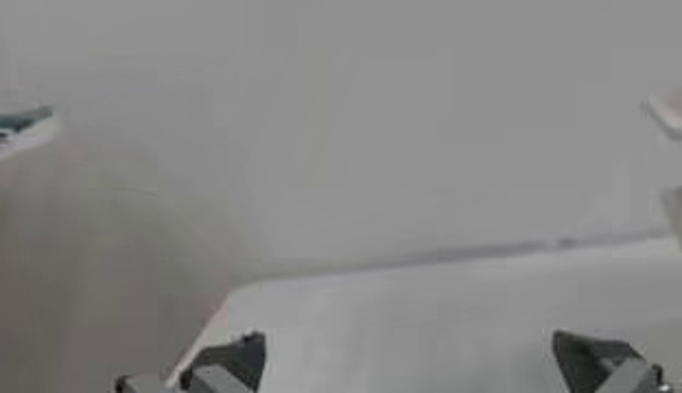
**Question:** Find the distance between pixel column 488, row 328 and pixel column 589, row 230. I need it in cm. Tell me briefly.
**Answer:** My estimate is 18.3 cm.

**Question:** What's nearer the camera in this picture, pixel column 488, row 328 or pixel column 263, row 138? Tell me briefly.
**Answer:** Pixel column 488, row 328.

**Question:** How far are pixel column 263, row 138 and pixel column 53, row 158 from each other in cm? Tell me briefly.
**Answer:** ~22.8 cm

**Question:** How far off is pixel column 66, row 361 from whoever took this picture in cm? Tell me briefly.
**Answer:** Depth: 83.8 cm.

